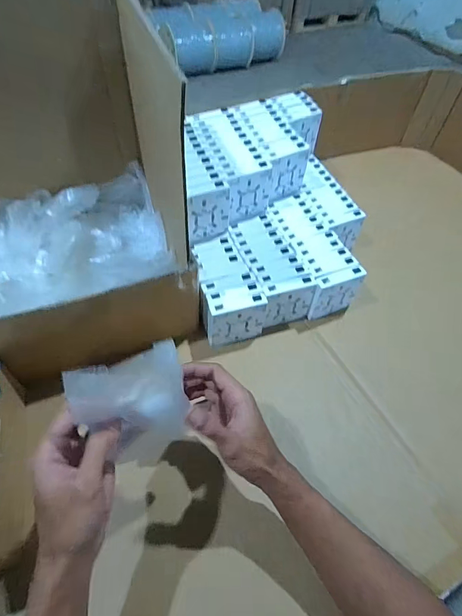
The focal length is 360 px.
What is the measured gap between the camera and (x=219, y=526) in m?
0.426

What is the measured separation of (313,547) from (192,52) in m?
2.798

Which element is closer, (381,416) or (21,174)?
(381,416)

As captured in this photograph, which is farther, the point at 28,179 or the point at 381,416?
the point at 28,179

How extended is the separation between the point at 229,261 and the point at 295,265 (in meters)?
0.105

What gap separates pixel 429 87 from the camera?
33.53 inches

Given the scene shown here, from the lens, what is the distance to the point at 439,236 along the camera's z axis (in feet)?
2.511

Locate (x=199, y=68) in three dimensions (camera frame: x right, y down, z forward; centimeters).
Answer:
(-21.4, -160.8, 242.7)

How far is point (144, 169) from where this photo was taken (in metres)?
0.643

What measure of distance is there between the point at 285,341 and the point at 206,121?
41.5 cm

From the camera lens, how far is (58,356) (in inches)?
19.33

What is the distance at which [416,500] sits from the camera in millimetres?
448

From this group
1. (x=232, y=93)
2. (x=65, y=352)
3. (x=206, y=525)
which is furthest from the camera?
(x=232, y=93)

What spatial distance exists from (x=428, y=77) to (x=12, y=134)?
88.4cm

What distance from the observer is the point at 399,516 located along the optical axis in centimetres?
43.7

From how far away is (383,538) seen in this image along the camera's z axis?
1.393 feet

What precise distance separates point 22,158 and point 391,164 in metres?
0.832

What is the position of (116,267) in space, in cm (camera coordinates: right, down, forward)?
(-16.8, -6.0, 53.1)

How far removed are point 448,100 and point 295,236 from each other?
2.019ft

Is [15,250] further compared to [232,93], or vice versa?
[232,93]

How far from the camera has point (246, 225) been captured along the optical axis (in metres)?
0.624

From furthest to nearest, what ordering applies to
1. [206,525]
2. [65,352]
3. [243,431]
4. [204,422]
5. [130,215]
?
[130,215] > [65,352] > [206,525] > [243,431] > [204,422]

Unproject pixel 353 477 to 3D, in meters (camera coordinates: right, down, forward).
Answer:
(0.161, 0.223, 0.475)
